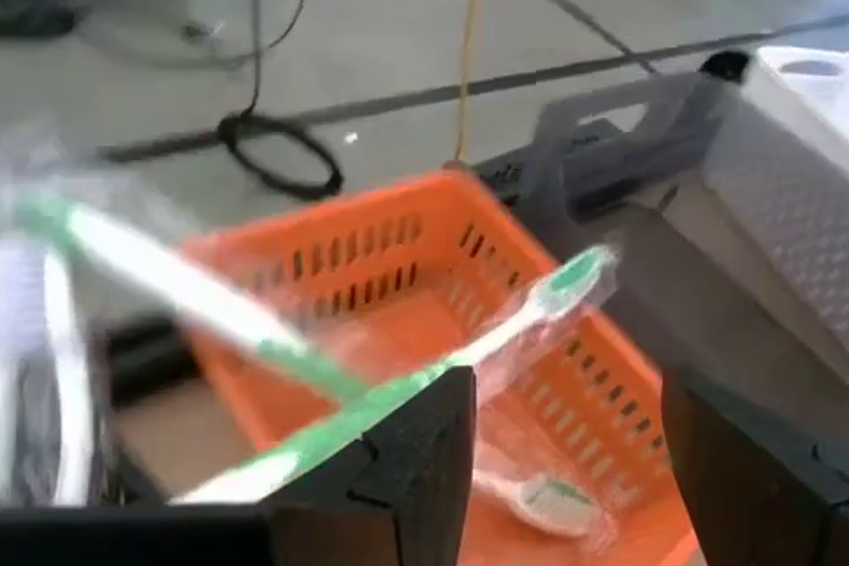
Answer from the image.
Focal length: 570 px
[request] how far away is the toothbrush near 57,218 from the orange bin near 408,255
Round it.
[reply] Around 12 cm
